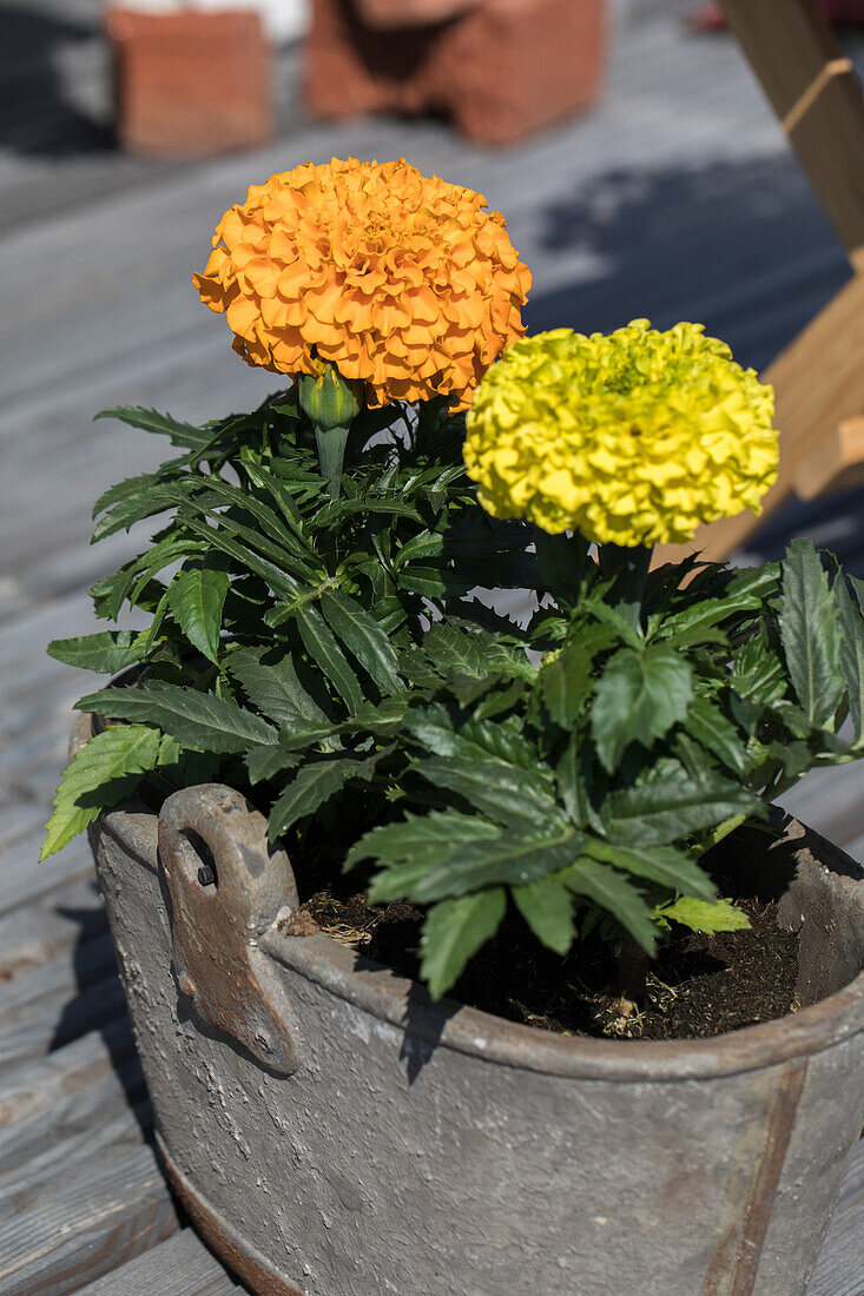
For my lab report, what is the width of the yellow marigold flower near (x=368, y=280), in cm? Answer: ~8.1 cm
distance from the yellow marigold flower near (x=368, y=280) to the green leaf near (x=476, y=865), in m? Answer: ~0.154 m
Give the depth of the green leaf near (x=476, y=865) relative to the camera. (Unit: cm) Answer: ~48.8 cm
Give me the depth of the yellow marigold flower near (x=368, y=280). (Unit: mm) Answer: ~535 mm
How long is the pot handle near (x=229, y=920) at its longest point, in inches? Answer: ~3.0 in
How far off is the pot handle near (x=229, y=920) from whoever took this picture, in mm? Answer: ~542 mm
